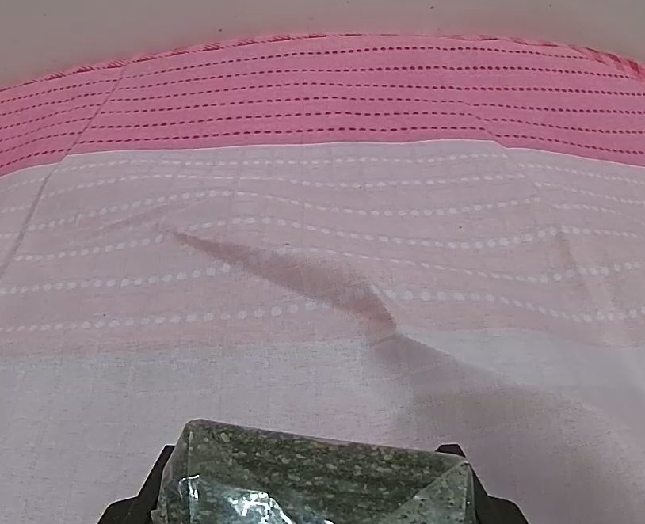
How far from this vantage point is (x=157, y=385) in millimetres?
135

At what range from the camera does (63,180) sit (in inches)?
8.50

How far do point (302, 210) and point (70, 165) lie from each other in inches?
5.08

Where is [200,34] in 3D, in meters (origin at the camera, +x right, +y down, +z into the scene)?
(-0.088, -0.174, 0.332)

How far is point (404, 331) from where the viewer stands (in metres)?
0.149

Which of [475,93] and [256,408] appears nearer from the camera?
[256,408]

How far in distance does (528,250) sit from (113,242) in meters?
0.162

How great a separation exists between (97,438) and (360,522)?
0.275ft

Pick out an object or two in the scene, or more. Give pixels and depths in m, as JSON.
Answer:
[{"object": "dark speckled wrapped block", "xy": [319, 503], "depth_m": 0.079}]

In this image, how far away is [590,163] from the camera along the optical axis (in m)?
0.234

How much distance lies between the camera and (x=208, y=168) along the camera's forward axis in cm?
21.7

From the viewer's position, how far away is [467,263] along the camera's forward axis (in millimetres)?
173

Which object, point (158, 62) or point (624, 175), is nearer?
point (624, 175)

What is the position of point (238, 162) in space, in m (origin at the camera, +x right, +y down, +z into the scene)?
(-0.038, -0.046, 0.220)

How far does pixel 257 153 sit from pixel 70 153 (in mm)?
106

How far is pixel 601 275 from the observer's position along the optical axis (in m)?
0.171

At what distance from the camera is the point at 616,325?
15.3 centimetres
